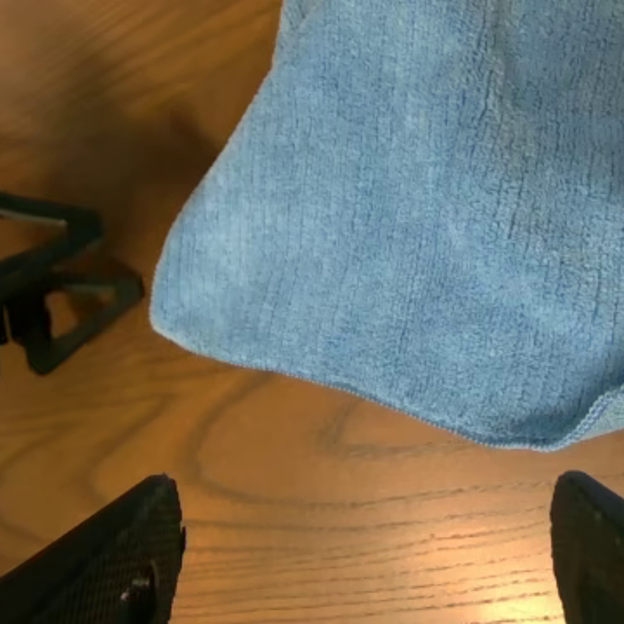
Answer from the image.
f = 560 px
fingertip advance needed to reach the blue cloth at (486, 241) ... 6.7 inches
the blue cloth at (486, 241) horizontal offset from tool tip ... 2.2 inches to the right
